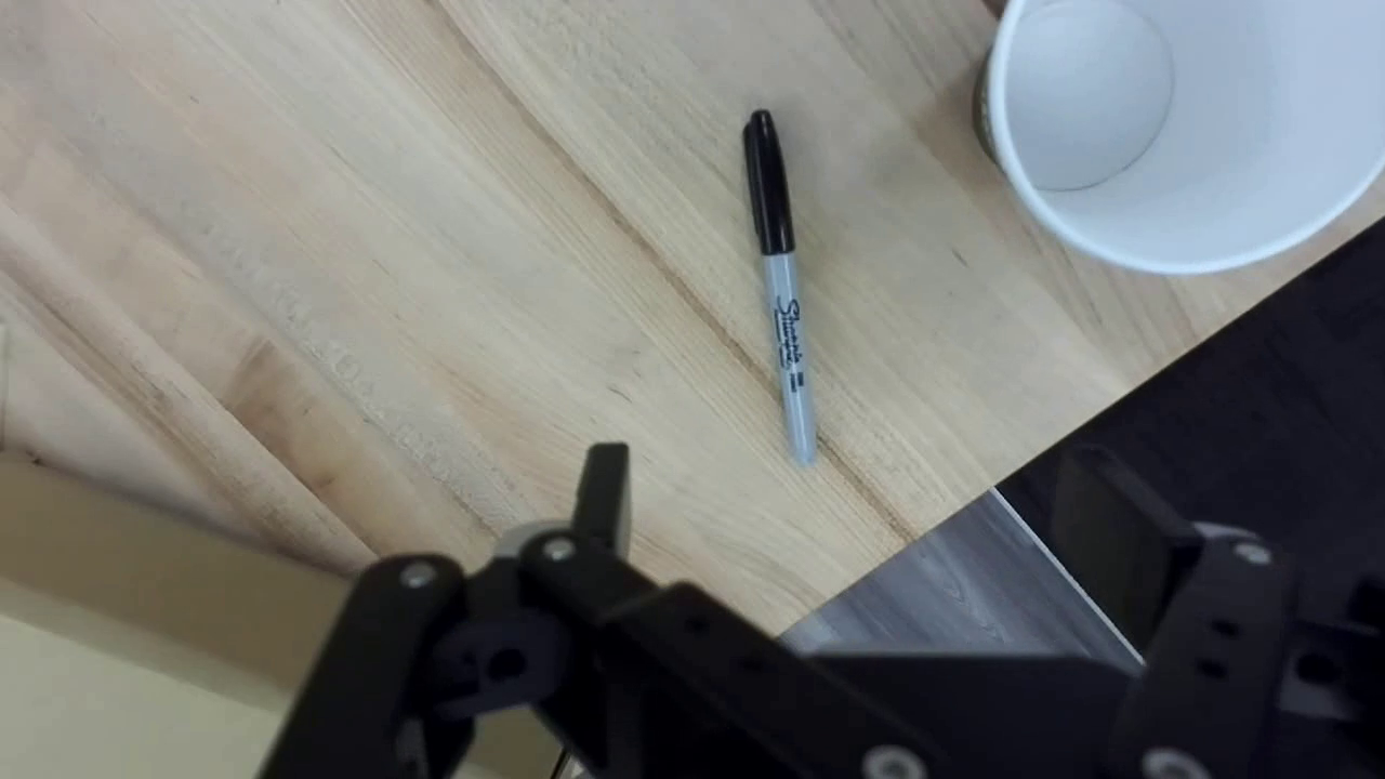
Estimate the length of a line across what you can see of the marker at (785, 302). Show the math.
Physical size ≈ 13.6 cm
Opposite edges: (755, 110), (810, 461)
Size in the image = √((810 − 755)² + (461 − 110)²) = 355 px
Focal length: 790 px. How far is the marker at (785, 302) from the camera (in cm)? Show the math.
Distance = focal length × physical size ÷ size in the image = 790 × 13.6 ÷ 355 = 30.3 cm
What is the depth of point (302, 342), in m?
0.347
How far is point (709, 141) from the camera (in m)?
0.296
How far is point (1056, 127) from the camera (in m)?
0.269
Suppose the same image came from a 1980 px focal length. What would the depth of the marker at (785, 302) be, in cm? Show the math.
Distance = focal length × physical size ÷ size in the image = 1980 × 13.6 ÷ 355 = 75.9 cm
